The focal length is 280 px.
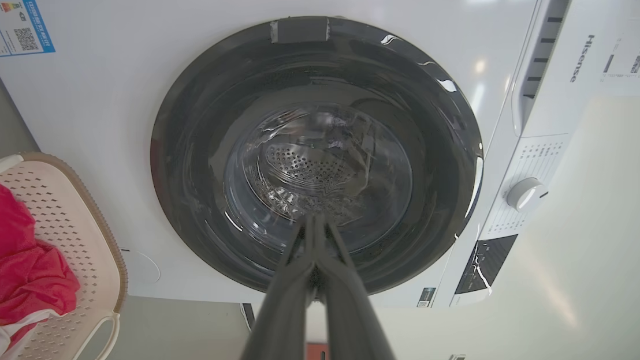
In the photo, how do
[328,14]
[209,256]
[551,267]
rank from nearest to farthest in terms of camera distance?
[328,14], [209,256], [551,267]

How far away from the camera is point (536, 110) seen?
438 mm

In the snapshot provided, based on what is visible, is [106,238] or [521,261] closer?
[106,238]

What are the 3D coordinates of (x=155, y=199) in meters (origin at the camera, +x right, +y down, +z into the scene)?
(-0.292, 0.034, 0.495)

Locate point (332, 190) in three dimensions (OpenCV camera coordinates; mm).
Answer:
(22, 20, 523)

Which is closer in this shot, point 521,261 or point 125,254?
point 125,254

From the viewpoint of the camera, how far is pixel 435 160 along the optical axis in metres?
0.42

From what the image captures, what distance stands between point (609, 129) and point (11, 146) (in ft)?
3.58

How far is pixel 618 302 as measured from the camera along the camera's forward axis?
0.87 meters

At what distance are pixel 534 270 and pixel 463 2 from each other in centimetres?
77.1

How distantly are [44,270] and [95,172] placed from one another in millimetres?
172

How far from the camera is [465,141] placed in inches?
16.94

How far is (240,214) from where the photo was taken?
52.1 centimetres

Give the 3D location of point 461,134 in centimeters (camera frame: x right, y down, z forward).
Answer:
(20.8, -6.8, 42.3)

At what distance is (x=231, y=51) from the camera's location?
0.36 m

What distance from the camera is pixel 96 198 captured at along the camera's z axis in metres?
0.50

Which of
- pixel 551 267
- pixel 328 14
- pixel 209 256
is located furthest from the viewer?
pixel 551 267

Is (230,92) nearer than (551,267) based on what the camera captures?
Yes

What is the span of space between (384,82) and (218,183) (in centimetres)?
30.3

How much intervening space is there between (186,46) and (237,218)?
0.936 ft

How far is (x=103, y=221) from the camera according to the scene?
1.423ft

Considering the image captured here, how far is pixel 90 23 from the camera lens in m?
0.38

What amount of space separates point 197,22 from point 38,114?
311mm
